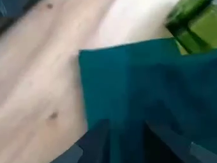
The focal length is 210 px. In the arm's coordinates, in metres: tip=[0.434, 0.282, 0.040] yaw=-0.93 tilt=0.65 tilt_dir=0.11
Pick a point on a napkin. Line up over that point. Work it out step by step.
Napkin: pixel (161, 103)
Where the gripper would land: (122, 129)
Gap right in the image ≈ 0.022 m
Gap up in the image ≈ 0.015 m
Image right, in the arm's axes = (cos(yaw), sin(yaw)) = (cos(-0.93), sin(-0.93)) = (0.598, -0.802)
Image up, in the arm's axes = (-sin(yaw), cos(yaw)) = (0.802, 0.598)
Move = gap right × image right + gap up × image up = 0.022 × (0.598, -0.802) + 0.015 × (0.802, 0.598) = (0.025, -0.009) m
Target = tip + move = (0.434, 0.282) + (0.025, -0.009) = (0.459, 0.273) m
Length of the move = √(0.025² + (-0.009)²) = 0.027 m
Already lined up (within 0.02 m)? 0.027 ≥ 0.02, so no
